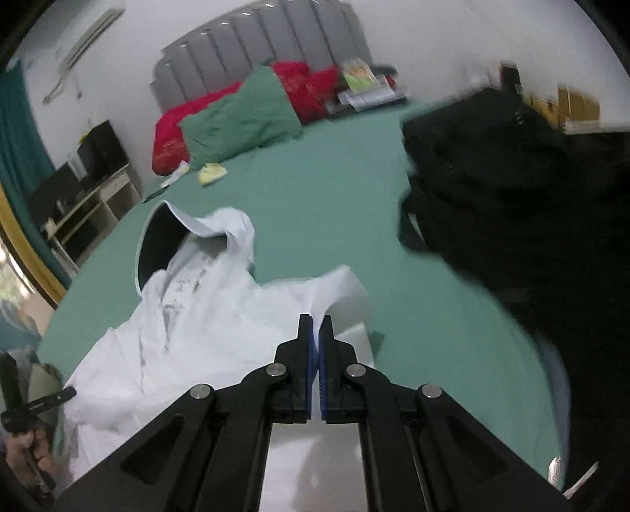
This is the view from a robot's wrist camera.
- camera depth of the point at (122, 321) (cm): 34.0
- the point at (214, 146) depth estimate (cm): 93.2
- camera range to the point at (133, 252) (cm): 57.0
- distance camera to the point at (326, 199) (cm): 40.6
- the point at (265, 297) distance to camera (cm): 24.7
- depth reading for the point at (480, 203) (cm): 18.5
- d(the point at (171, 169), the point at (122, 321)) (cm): 112.7
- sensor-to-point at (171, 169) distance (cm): 114.7
